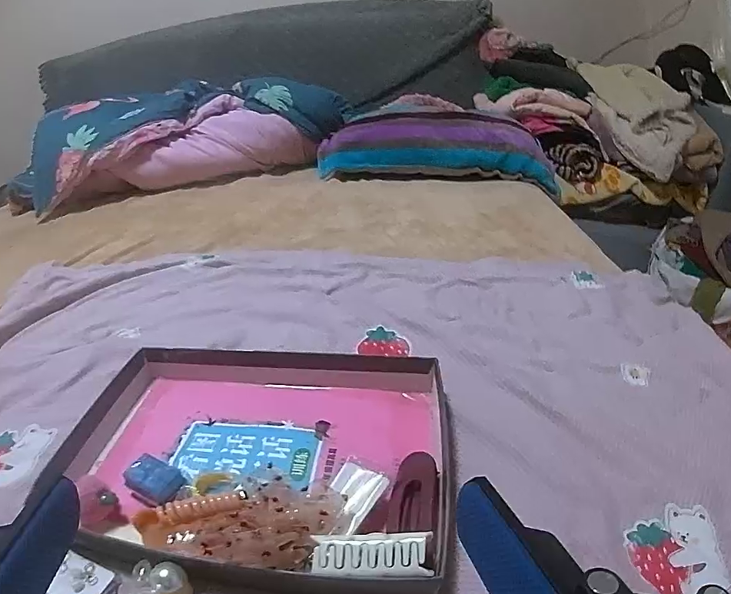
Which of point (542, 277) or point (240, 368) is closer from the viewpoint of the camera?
point (240, 368)

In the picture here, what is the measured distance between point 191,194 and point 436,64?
1.247 meters

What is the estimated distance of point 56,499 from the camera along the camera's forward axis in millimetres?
83

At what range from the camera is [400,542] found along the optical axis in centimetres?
24.8

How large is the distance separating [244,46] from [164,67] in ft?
1.273

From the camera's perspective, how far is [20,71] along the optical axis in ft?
6.290

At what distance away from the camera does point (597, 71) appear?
161.8cm

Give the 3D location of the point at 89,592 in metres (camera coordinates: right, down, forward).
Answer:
(-0.174, 0.194, 0.226)

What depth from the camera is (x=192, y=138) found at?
1267 millimetres

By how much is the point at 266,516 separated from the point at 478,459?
178 mm

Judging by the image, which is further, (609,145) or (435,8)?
(435,8)

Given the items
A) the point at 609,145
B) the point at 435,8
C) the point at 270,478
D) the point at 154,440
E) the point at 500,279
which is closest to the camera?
the point at 270,478

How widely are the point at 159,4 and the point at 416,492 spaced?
2.449m

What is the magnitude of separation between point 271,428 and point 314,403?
0.051 metres

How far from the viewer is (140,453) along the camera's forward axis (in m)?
0.364

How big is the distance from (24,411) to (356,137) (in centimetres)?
103.5

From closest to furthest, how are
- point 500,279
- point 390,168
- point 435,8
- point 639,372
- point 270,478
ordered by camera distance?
point 270,478 → point 639,372 → point 500,279 → point 390,168 → point 435,8

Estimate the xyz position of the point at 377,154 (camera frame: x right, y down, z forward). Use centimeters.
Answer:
(4.2, -36.7, 118.2)

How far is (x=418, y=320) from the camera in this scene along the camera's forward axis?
1.830ft

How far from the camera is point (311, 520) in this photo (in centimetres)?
27.4

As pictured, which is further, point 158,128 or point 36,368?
point 158,128

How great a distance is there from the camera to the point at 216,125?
4.213 feet

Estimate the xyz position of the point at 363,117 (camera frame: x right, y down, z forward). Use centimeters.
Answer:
(1.0, -50.7, 127.6)
